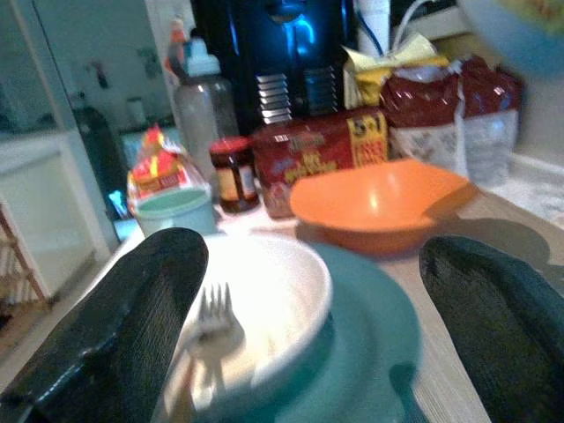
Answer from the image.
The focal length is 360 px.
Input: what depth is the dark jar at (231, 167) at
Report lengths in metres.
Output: 0.507 m
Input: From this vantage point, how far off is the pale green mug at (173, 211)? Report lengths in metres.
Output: 0.362 m
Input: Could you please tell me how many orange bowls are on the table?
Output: There is one orange bowl on the table.
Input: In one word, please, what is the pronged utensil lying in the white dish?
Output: Fork
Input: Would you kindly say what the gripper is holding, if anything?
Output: The gripper doesn't appear to be holding anything.
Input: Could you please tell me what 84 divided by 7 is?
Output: It is 12.
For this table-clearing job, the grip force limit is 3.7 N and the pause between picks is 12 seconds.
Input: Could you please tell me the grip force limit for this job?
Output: The grip force limit is 3.7 N.
